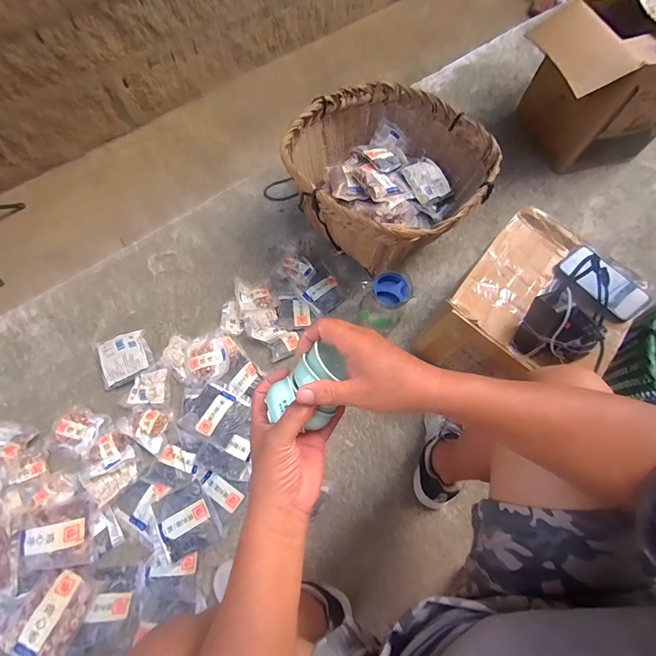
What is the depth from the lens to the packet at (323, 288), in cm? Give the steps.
Opposite edges: (316, 268), (341, 303)
Real size across the view ≈ 12.8 cm
Size in the image = √((341 − 316)² + (303 − 268)²) = 43 px
Focal length ≈ 340 px
Distance from the camera = focal length × real size ÷ size in the image = 340 × 12.8 ÷ 43 = 101.2 cm
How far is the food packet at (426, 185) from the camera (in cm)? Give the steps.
Opposite edges: (416, 161), (439, 201)
Real size across the view ≈ 13.5 cm
Size in the image = √((439 − 416)² + (201 − 161)²) = 46 px
Distance from the camera = focal length × real size ÷ size in the image = 340 × 13.5 ÷ 46 = 99.8 cm
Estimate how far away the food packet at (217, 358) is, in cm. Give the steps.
Opposite edges: (188, 377), (246, 356)
Real size across the view ≈ 16.6 cm
Size in the image = √((246 − 188)² + (377 − 356)²) = 62 px
Distance from the camera = focal length × real size ÷ size in the image = 340 × 16.6 ÷ 62 = 91.0 cm
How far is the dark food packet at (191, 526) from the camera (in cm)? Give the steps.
Opposite edges: (170, 492), (199, 550)
Real size across the view ≈ 14.5 cm
Size in the image = √((199 − 170)² + (550 − 492)²) = 65 px
Distance from the camera = focal length × real size ÷ size in the image = 340 × 14.5 ÷ 65 = 75.8 cm
